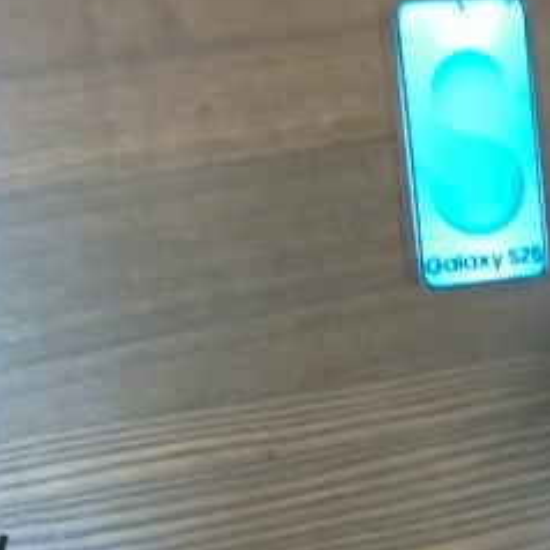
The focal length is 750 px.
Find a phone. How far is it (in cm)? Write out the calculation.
Pixel: (467, 112)
Edges: (404, 145), (537, 133)
Size in the image = √((537 - 404)² + (145 - 133)²) = 134 px
Physical size ≈ 7.2 cm
Depth = focal length · physical size / size in the image = 750 · 7.2 / 134 = 40.3 cm
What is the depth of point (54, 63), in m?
0.352
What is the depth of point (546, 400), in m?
0.416
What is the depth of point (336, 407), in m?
0.393
